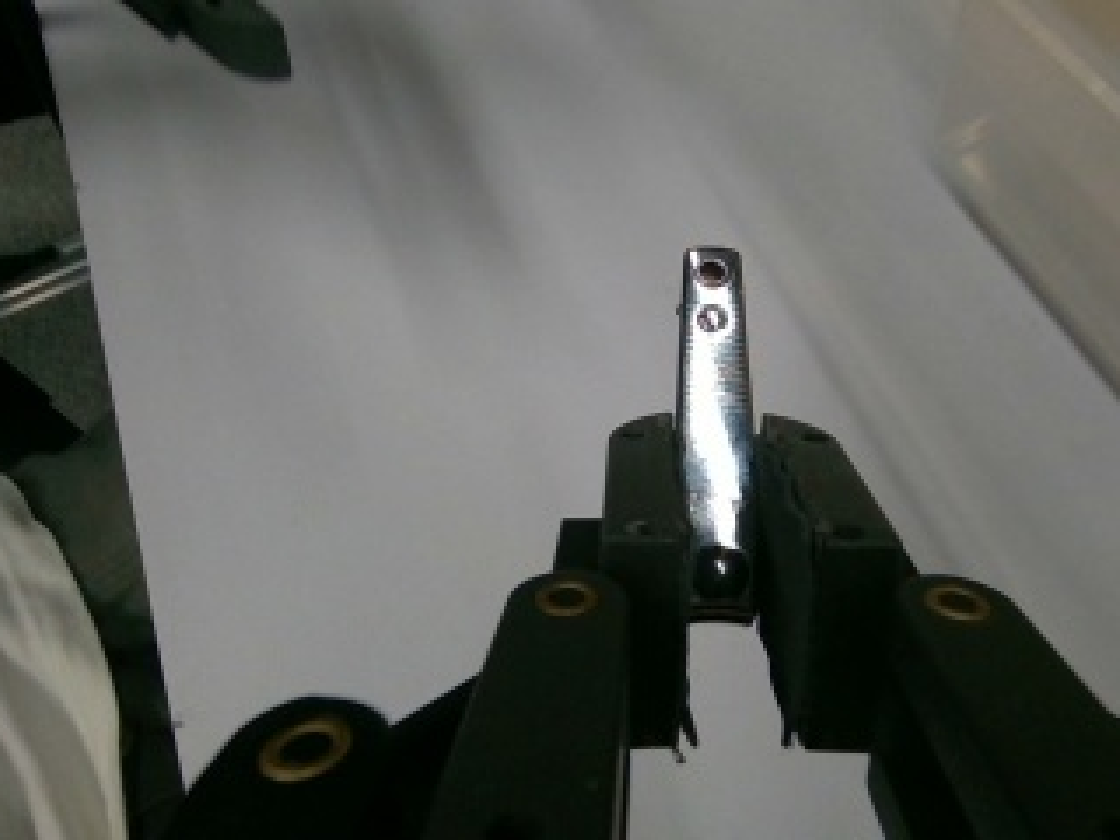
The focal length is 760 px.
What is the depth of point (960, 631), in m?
0.06
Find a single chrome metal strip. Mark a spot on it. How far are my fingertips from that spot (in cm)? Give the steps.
Where the fingertips would meet: at (699, 464), depth ~ 11.2 cm
Single chrome metal strip: at (712, 411), depth ~ 9.4 cm
Ahead = object depth - fingertip depth = 9.4 - 11.2 = -1.8 cm
Right of the fingertips ~ 0.0 cm
Down from the fingertips ~ -0.8 cm
Distance = sqrt(ahead**2 + right**2 + down**2) = sqrt((-1.8)**2 + 0.0**2 + (-0.8)**2) = 2.0 cm
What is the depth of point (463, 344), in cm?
23.6
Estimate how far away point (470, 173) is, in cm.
26.2
